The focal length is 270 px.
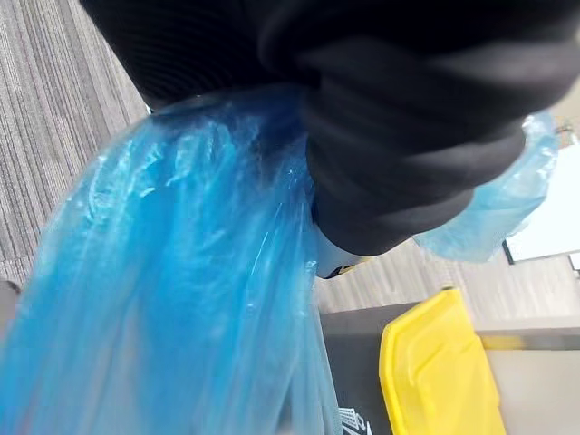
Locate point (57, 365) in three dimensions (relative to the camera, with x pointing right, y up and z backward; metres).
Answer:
(-0.095, -0.055, -0.107)

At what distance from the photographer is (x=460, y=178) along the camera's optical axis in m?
0.052

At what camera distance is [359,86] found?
0.044 metres

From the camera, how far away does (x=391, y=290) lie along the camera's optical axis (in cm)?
126.2

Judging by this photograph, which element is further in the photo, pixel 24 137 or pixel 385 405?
pixel 24 137

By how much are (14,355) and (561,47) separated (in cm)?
18.2

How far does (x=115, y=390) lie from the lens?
4.29 inches

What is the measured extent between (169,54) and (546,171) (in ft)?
0.314

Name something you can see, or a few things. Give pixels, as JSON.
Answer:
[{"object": "blue bag", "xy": [173, 290]}]

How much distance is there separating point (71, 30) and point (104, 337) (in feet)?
2.881

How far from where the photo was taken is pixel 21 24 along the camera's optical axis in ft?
1.910

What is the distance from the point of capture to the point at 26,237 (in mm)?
508

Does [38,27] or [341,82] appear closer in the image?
[341,82]

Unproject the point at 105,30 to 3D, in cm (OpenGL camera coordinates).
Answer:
(-4.1, 4.2, -5.8)

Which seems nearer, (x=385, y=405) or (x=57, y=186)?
(x=385, y=405)

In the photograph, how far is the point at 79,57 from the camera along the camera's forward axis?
2.121 feet

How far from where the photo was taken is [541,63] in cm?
3.6

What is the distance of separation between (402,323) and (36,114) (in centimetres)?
83.9
